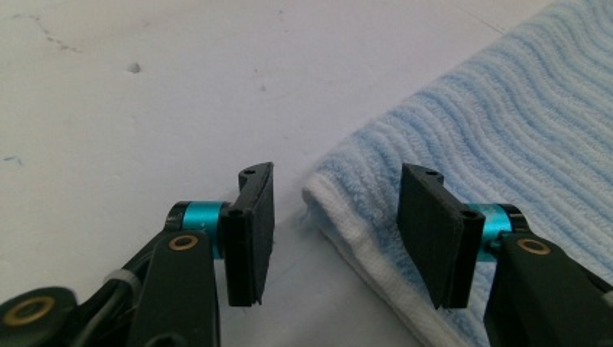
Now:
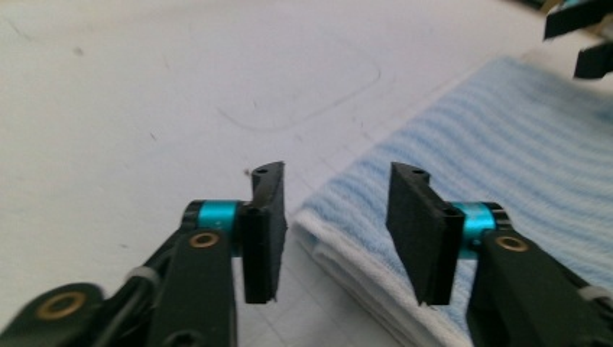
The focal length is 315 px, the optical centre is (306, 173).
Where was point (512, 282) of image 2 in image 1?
on the gripper
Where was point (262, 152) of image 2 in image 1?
hidden
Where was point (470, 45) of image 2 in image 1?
out of view
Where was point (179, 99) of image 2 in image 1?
[291, 150]
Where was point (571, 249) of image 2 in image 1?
out of view
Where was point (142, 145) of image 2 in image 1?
hidden
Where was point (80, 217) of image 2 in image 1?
out of view
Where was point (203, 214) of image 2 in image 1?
on the gripper
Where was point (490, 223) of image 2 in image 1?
on the gripper
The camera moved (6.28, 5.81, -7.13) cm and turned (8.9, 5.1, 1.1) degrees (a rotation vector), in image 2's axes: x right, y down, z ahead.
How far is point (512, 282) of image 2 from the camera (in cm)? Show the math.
Same point in image 1: it moves with the camera, so can't triangulate
Depth by eye ≈ 5.7 cm
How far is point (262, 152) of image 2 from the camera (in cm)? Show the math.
Same point in image 1: hidden, so can't triangulate
Depth by eye ≈ 18.0 cm
